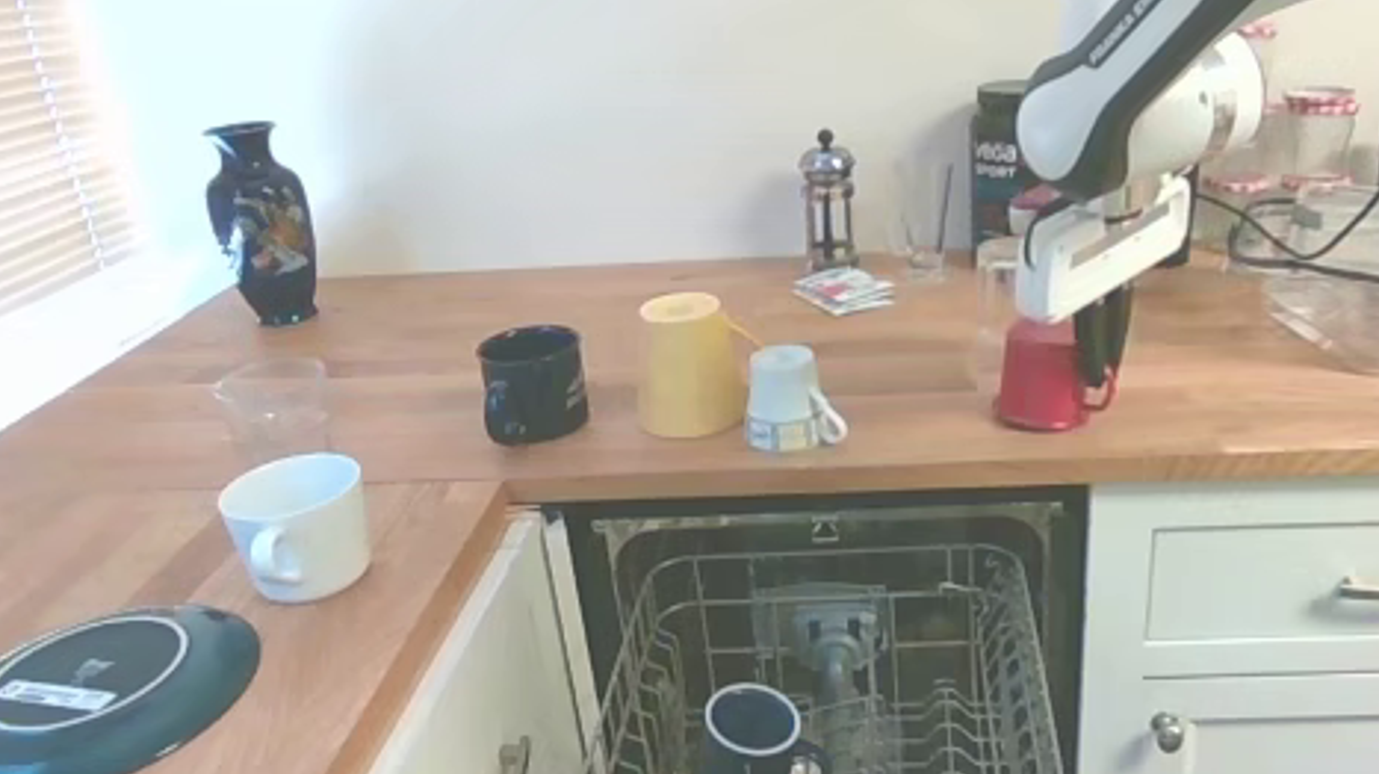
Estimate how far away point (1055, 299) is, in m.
0.93
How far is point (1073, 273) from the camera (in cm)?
93.4
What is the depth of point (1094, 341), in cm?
100.9
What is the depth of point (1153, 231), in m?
0.99
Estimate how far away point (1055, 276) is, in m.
0.92
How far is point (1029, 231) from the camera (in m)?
0.91
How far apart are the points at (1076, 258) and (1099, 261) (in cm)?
3.1
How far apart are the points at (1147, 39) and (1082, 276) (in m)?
0.27
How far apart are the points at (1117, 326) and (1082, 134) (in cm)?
28.6
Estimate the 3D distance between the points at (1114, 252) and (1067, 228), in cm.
7.2
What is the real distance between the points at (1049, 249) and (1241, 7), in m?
0.28
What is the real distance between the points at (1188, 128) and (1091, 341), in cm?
25.7
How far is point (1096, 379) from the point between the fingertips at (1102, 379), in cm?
1.5
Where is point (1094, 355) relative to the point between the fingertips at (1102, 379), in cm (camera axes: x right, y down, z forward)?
-1.5, -2.0, -2.7
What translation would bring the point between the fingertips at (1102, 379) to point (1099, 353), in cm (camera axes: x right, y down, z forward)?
-1.2, -2.3, -3.5
